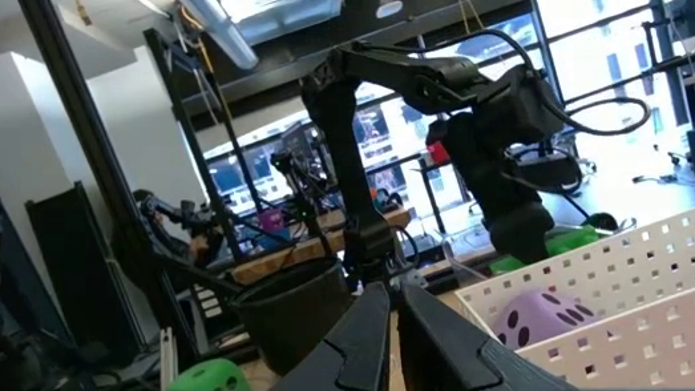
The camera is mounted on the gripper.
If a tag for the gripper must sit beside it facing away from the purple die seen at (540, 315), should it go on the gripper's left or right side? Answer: left
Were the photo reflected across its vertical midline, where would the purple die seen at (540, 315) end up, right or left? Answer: left
